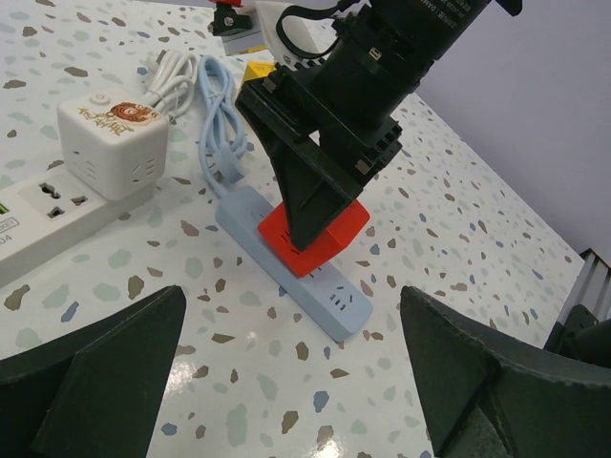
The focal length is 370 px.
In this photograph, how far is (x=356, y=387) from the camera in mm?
322

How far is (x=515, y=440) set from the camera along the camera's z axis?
67 mm

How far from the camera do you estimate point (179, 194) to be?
361mm

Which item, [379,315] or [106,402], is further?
[379,315]

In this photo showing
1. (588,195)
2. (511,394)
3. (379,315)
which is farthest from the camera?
(588,195)

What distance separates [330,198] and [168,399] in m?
0.178

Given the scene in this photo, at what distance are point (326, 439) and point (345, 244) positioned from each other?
15.1 cm

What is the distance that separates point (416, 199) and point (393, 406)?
303 millimetres

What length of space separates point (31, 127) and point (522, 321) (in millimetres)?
588

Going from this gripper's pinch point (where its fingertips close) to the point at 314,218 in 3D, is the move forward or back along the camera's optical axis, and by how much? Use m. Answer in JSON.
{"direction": "forward", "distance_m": 0.119}

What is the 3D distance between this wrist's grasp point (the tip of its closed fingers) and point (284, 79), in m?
0.144

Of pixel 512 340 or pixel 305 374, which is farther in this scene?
pixel 305 374

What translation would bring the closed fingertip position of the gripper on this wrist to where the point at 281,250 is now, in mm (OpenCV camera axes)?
(-18, -9, 169)

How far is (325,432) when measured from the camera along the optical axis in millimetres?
288

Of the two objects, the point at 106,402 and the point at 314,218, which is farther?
the point at 314,218

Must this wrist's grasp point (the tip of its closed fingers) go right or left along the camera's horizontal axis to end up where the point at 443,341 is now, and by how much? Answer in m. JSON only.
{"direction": "right", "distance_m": 0.044}

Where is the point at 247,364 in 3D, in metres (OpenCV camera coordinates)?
(-0.050, 0.105, 0.293)

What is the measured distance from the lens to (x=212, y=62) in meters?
0.467

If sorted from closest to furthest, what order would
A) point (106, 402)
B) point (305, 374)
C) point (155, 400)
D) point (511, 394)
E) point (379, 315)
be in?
point (511, 394)
point (106, 402)
point (155, 400)
point (305, 374)
point (379, 315)

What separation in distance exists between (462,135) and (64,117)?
0.720 m

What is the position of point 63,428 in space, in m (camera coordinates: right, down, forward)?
(-0.050, 0.040, 0.075)

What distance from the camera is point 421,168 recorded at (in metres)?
0.599

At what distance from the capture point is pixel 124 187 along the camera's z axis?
28.1 cm

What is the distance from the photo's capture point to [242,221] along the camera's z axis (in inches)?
13.39

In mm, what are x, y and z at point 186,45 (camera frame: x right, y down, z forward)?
(-174, -260, 514)

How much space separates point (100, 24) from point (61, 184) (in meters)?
0.295

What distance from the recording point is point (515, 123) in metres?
0.699
